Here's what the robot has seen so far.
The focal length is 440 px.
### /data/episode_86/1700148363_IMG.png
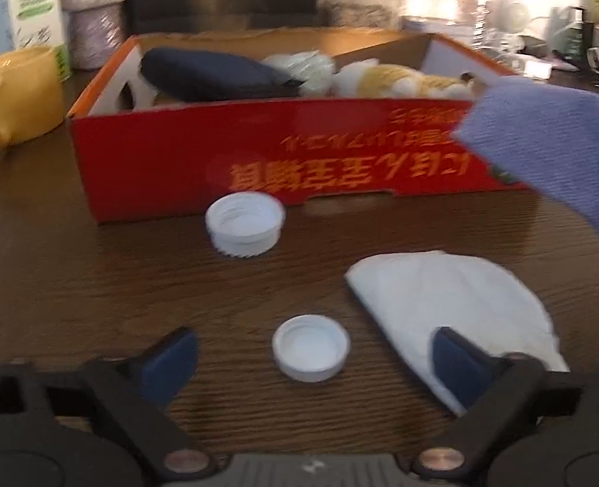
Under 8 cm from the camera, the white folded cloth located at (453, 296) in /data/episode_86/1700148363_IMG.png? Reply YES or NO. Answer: NO
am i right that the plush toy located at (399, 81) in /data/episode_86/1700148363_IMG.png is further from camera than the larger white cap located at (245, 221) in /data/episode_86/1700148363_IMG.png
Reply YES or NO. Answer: YES
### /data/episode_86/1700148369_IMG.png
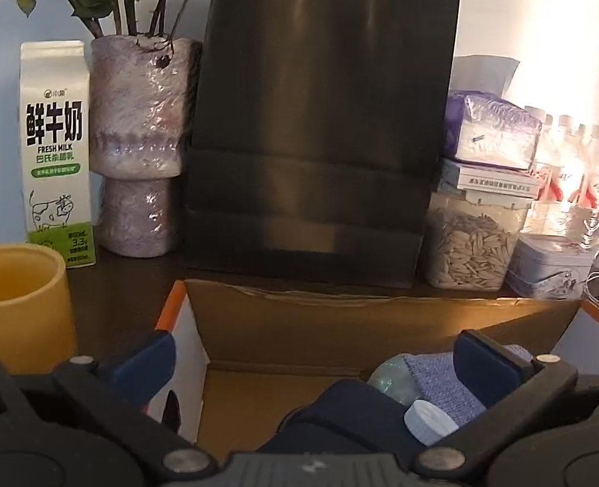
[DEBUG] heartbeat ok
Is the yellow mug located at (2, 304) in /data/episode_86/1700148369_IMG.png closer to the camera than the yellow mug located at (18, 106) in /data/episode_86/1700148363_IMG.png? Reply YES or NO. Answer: YES
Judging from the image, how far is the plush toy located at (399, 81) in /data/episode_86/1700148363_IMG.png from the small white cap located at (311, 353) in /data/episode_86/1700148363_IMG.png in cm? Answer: 22.6 cm
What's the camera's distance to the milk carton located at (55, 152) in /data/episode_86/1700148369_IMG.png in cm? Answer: 37.0 cm
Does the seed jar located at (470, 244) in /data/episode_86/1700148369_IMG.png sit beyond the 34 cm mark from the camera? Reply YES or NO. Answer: YES
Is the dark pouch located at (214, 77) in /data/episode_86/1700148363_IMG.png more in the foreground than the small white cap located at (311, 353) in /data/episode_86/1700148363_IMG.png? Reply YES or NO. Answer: NO
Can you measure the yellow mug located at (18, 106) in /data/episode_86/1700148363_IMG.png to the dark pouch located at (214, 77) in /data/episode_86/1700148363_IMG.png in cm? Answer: 24.1 cm
